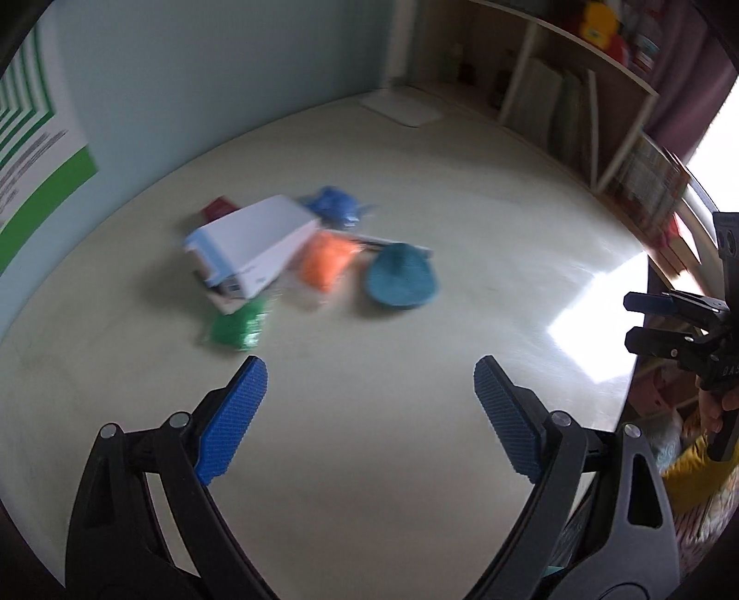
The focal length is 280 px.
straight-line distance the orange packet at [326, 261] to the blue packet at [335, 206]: 7.3 centimetres
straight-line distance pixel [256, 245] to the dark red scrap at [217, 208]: 9.5 centimetres
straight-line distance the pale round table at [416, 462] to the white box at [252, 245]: 22.0 centimetres
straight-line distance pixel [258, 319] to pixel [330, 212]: 13.3 centimetres
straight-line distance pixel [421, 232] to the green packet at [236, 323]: 21.3 centimetres
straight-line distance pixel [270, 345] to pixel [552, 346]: 27.5 centimetres
